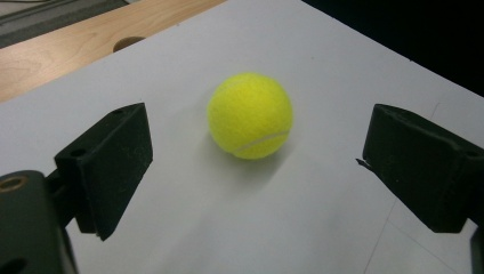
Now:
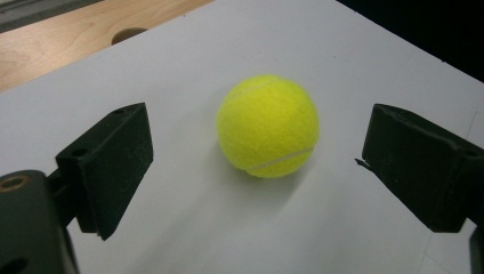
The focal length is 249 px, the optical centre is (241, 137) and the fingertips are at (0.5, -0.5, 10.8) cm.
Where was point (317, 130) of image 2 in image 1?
[291, 117]
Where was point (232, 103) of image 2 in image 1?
[219, 96]
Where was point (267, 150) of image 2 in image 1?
[248, 132]
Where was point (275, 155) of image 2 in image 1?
[255, 137]
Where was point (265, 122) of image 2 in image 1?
[245, 109]
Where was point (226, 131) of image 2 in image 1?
[214, 119]
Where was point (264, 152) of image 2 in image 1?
[246, 134]
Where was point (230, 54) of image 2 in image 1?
[219, 57]
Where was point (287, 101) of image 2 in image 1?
[263, 92]
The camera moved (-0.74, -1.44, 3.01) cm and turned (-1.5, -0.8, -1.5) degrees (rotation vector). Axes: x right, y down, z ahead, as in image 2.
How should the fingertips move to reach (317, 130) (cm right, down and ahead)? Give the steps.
In image 1: (291, 117)
Lens distortion: small
With the camera's turn undone = (291, 117) rotated by (1.5, 0.8, 1.5) degrees = (295, 112)
Shift in x = 295 - 317 = -22 px
Pixels from centre = 295 - 241 = 54 px
Depth = (focal length × move right - pixels from centre × move ahead) / shift = (249 × (-0.74) - 54 × 3.01) / (-22) = (-184.26 - 162.54) / (-22) = -346.8 / (-22) = 15.8 cm
Right of the camera = (x - centre x) × depth / focal length = (317 - 241) × 15.8 / 249 = 4.8 cm
Down from the camera = (y - centre y) × depth / focal length = (130 - 137) × 15.8 / 249 = -0.4 cm
From the fingertips = (right, down, depth) - fingertips = (4.8, -0.4, 15.8) - (0.5, -0.5, 10.8) = (4.3, 0.1, 5.0) cm
Between the fingers? no
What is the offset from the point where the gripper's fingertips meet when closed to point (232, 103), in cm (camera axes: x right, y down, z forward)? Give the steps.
In image 1: (219, 96)
Lens distortion: small
With the camera's turn undone = (219, 96) rotated by (1.5, 0.8, 1.5) degrees = (224, 89)
Shift in y = 89 - 103 = -14 px
Pixels from centre = 89 - 137 = -48 px
Depth = (focal length × move down - pixels from centre × move ahead) / shift = (249 × (-1.44) - (-48) × 3.01) / (-14) = (-358.56 - (-144.48)) / (-14) = -214.08 / (-14) = 15.3 cm
Right of the camera = (x - centre x) × depth / focal length = (232 - 241) × 15.3 / 249 = -0.6 cm
Down from the camera = (y - centre y) × depth / focal length = (103 - 137) × 15.3 / 249 = -2.1 cm
From the fingertips = (right, down, depth) - fingertips = (-0.6, -2.1, 15.3) - (0.5, -0.5, 10.8) = (-1.1, -1.6, 4.5) cm
Between the fingers? no
